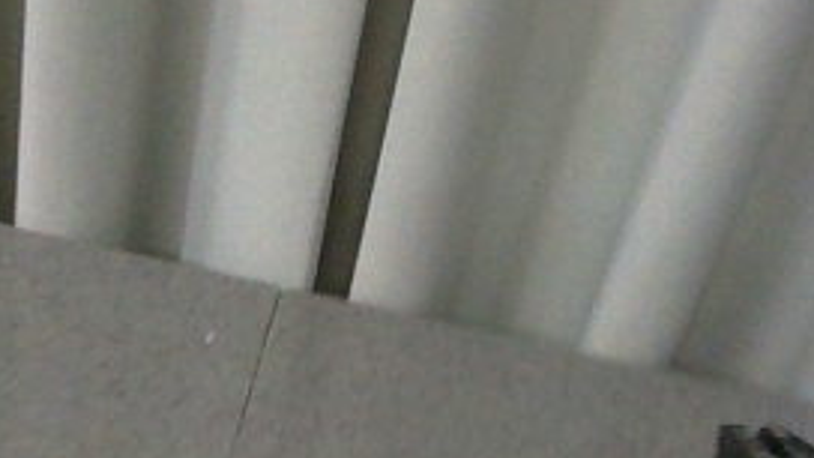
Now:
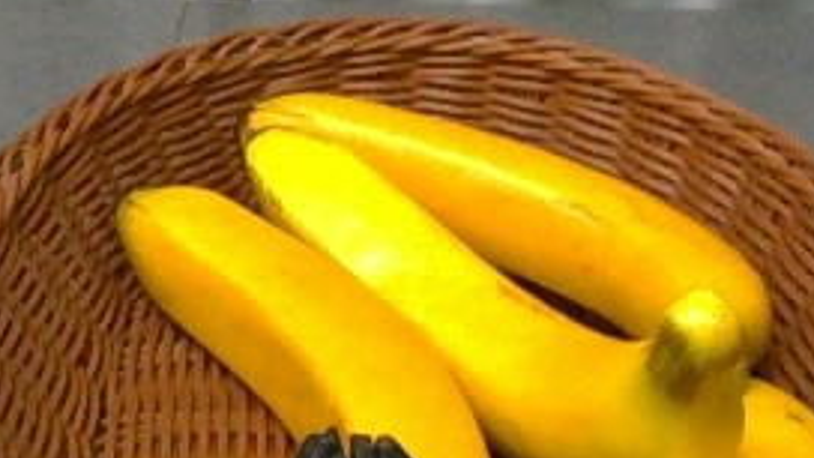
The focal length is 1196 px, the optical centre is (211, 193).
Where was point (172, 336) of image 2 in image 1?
out of view
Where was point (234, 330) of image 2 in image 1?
out of view
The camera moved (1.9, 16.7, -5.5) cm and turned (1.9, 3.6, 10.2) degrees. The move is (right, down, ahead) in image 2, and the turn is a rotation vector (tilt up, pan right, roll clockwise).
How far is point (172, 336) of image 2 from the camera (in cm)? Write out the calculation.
Same point in image 1: out of view, so can't triangulate
Depth ≈ 36.7 cm
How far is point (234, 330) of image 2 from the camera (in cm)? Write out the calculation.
Same point in image 1: out of view, so can't triangulate
Depth ≈ 33.4 cm
